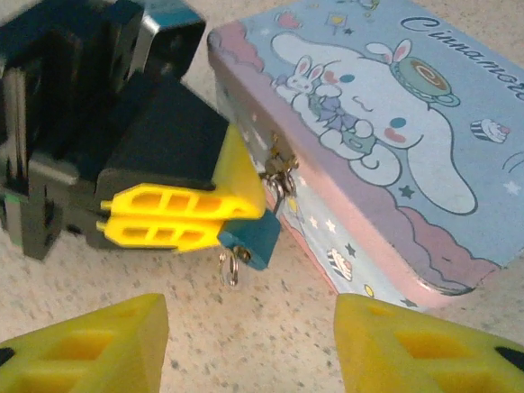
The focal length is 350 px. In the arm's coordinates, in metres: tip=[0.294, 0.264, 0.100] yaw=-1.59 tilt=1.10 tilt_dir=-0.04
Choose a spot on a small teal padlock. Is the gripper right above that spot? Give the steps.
Small teal padlock: at (262, 233)
Spot straight below the gripper: (245, 369)
Gap right in the image ~ 0.007 m
Gap up in the image ~ 0.044 m
Image right, in the arm's axes = (cos(yaw), sin(yaw)) = (cos(-1.59), sin(-1.59)) = (-0.019, -1.000)
Image up, in the arm's axes = (-sin(yaw), cos(yaw)) = (1.000, -0.019)
Move = gap right * image right + gap up * image up = 0.007 * (-0.019, -1.000) + 0.044 * (1.000, -0.019) = (0.044, -0.008) m
Goal = tip + move = (0.294, 0.264) + (0.044, -0.008) = (0.338, 0.256) m
Distance to move = sqrt(0.044**2 + (-0.008)**2) = 0.045 m
Lined up (within 0.02 m)? 0.045 >= 0.02, so no
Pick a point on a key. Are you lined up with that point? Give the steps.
Key: at (234, 269)
Spot straight below the gripper: (245, 369)
Gap right in the image ~ -0.006 m
Gap up in the image ~ 0.048 m
Image right, in the arm's axes = (cos(yaw), sin(yaw)) = (cos(-1.59), sin(-1.59)) = (-0.019, -1.000)
Image up, in the arm's axes = (-sin(yaw), cos(yaw)) = (1.000, -0.019)
Move = gap right * image right + gap up * image up = -0.006 * (-0.019, -1.000) + 0.048 * (1.000, -0.019) = (0.048, 0.005) m
Goal = tip + move = (0.294, 0.264) + (0.048, 0.005) = (0.342, 0.269) m
Distance to move = sqrt(0.048**2 + 0.005**2) = 0.048 m
Lined up (within 0.02 m)? 0.048 >= 0.02, so no
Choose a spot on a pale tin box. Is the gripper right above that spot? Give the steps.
Pale tin box: at (388, 132)
Spot straight below the gripper: (245, 369)
Gap right in the image ~ 0.061 m
Gap up in the image ~ 0.081 m
Image right, in the arm's axes = (cos(yaw), sin(yaw)) = (cos(-1.59), sin(-1.59)) = (-0.019, -1.000)
Image up, in the arm's axes = (-sin(yaw), cos(yaw)) = (1.000, -0.019)
Move = gap right * image right + gap up * image up = 0.061 * (-0.019, -1.000) + 0.081 * (1.000, -0.019) = (0.080, -0.063) m
Goal = tip + move = (0.294, 0.264) + (0.080, -0.063) = (0.374, 0.201) m
Distance to move = sqrt(0.080**2 + (-0.063)**2) = 0.102 m
Lined up (within 0.02 m)? 0.102 >= 0.02, so no
